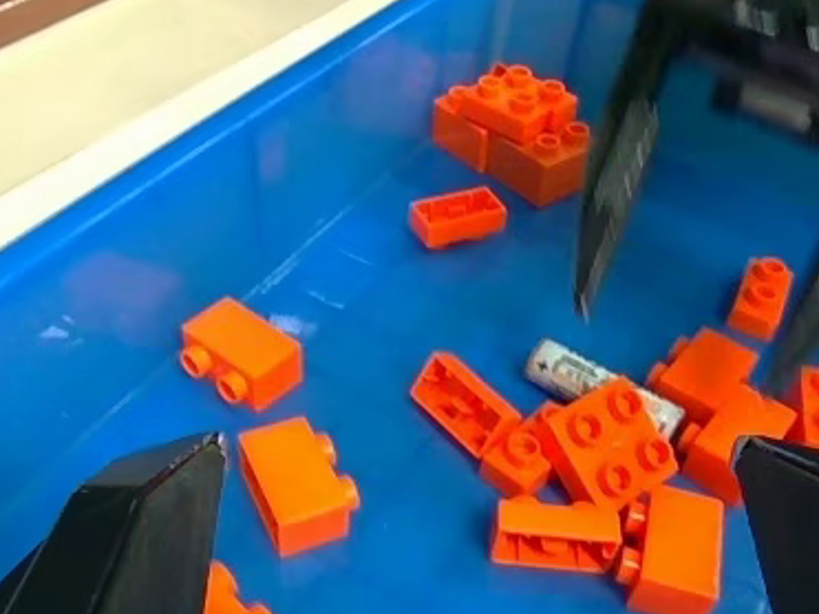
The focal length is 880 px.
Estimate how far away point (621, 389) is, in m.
0.23
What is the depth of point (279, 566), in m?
0.22
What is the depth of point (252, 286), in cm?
27.9
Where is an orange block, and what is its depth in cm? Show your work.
Pixel: (232, 350)
Endpoints: (187, 320), (289, 390)
Size in pixels = √((289 - 187)² + (390 - 320)²) = 124 px
True size ≈ 3.5 cm
Distance from the camera = focal length × true size / size in pixels = 880 × 3.5 / 124 = 24.8 cm
